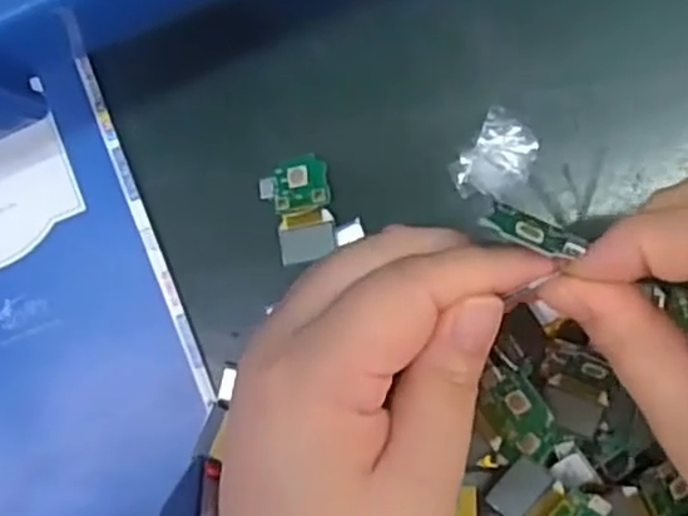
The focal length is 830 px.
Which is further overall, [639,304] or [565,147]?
[565,147]

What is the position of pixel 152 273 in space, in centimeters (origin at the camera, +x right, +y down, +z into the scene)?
(-7.2, 0.6, 31.2)

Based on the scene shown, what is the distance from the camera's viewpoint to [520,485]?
28.3cm

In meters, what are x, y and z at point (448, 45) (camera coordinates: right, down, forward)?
(0.038, -0.077, 0.301)

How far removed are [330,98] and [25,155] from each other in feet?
0.393

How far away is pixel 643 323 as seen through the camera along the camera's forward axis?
0.703 ft

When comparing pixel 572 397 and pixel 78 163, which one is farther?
pixel 78 163

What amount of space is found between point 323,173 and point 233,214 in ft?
0.122

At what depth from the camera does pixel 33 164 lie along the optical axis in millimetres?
319

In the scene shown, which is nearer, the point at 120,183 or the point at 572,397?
the point at 572,397

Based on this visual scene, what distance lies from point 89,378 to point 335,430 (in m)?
0.150

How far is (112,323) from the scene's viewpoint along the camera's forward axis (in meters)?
0.315

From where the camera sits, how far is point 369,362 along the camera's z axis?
0.206 meters

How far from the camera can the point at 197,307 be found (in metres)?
0.313

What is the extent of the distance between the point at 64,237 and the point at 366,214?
0.383 ft

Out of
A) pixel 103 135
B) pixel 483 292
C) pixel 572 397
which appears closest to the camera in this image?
pixel 483 292

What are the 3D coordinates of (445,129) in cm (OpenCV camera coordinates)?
(3.7, -4.7, 30.4)

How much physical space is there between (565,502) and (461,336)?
9.9 cm

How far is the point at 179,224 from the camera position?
0.314 meters

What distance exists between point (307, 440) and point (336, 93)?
148 millimetres

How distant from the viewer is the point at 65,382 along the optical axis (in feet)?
1.051

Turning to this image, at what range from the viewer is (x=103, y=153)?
12.37 inches

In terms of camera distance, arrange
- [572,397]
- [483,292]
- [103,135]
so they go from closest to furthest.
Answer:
[483,292]
[572,397]
[103,135]
